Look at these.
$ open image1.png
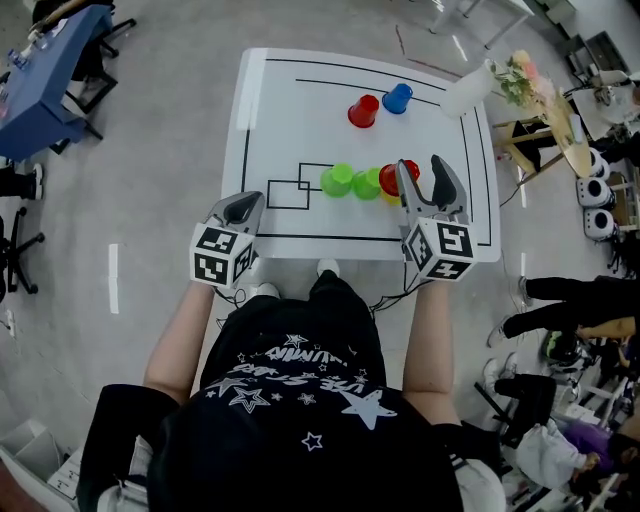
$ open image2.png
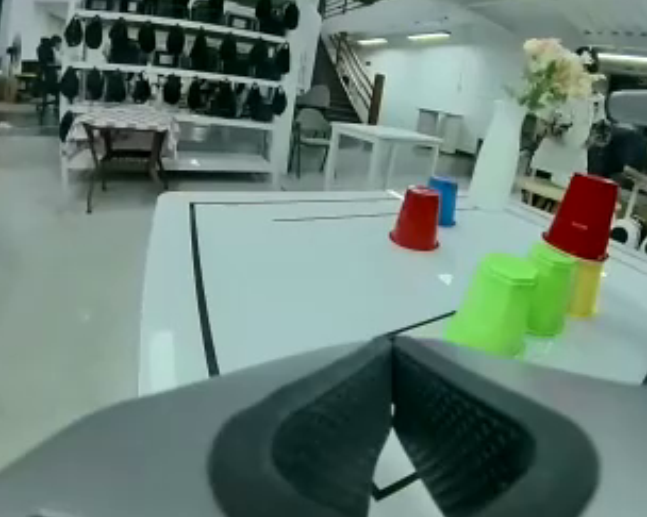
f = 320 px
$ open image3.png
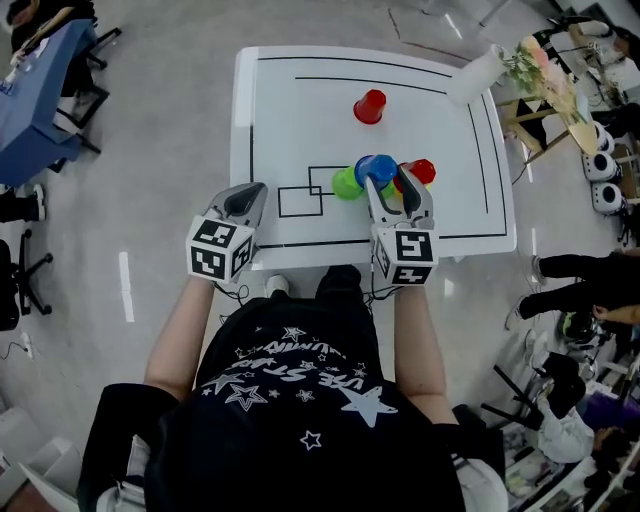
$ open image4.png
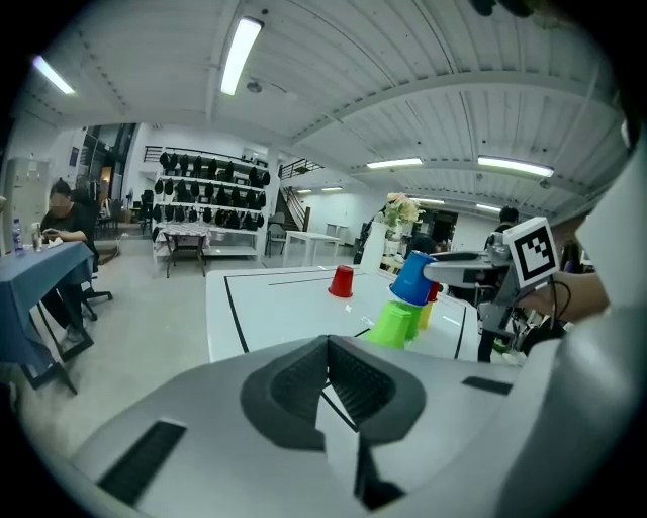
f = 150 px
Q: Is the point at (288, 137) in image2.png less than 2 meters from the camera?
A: No.
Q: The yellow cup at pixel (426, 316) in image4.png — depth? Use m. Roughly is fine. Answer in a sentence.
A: It's 0.3 meters away.
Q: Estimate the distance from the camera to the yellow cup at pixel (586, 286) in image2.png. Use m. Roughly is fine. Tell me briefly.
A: Around 0.3 meters.
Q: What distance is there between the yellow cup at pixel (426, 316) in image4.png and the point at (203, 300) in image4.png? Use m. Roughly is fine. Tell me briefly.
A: Approximately 2.0 meters.
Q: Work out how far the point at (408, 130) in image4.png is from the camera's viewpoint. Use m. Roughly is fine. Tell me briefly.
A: Close to 1.9 meters.
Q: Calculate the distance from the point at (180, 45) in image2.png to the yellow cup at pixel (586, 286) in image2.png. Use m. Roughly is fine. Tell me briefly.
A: Around 3.1 meters.
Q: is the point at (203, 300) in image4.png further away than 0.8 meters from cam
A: Yes.
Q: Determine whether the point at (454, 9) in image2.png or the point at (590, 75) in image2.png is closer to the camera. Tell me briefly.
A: Going with the point at (590, 75) in image2.png.
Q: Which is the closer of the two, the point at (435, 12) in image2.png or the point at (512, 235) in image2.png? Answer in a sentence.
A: Pretty sure it's the point at (512, 235) in image2.png.
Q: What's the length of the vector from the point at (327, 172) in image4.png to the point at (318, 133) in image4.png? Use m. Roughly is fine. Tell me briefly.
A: About 2.3 meters.
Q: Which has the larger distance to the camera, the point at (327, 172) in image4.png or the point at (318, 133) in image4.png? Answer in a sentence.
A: The point at (327, 172) in image4.png is farther.
